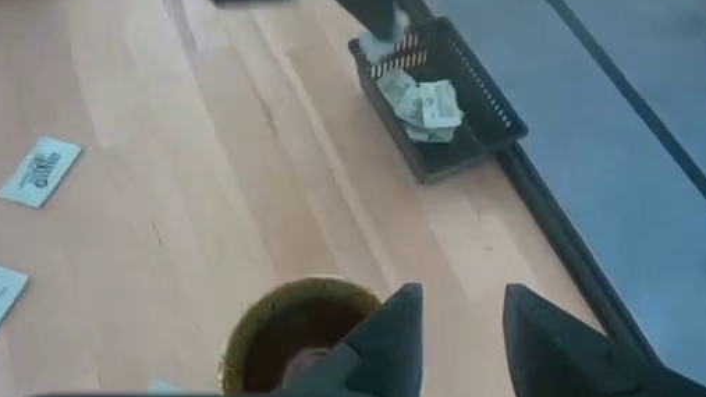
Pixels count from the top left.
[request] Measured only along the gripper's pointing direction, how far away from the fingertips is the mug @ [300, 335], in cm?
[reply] 17.3cm.
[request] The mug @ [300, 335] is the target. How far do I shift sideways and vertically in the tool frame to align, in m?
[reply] 0.089m left and 0.121m down.
